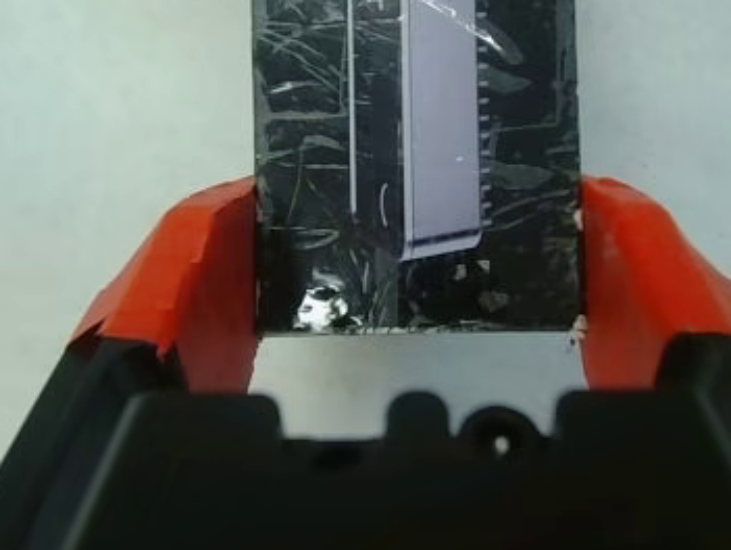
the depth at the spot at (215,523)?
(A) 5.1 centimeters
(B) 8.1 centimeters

A

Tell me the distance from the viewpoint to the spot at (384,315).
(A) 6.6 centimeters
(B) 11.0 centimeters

B

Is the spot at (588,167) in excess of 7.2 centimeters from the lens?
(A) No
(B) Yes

B

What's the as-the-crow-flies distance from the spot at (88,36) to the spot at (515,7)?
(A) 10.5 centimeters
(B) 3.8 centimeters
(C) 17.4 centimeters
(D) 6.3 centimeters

A

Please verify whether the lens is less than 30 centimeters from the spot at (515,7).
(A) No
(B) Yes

B

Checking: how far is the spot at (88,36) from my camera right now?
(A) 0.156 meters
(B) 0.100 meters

A

